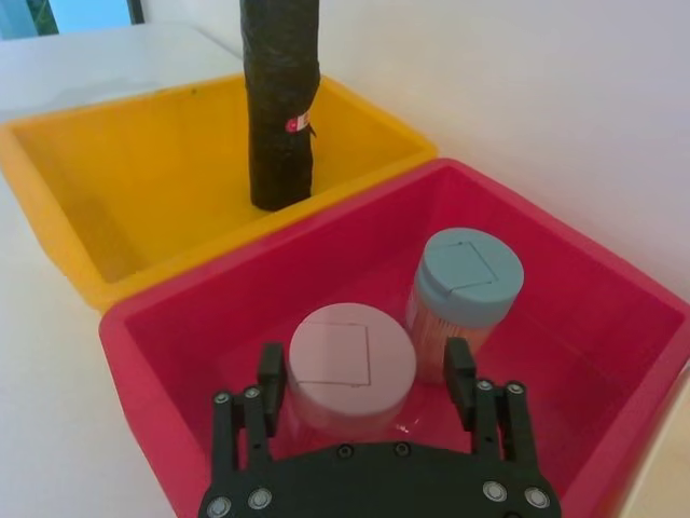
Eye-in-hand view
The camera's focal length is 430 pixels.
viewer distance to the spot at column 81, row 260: 20.7 cm
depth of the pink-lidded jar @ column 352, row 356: 15.4 cm
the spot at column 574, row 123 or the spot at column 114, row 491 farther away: the spot at column 574, row 123
